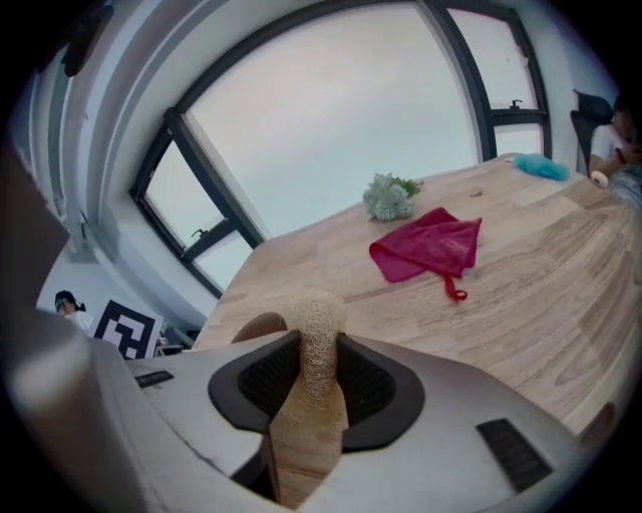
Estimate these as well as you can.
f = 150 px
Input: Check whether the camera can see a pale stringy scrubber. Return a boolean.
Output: True
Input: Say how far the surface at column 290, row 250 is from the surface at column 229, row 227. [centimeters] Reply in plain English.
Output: Straight-line distance, the surface at column 290, row 250 to the surface at column 229, row 227: 72.3 centimeters.
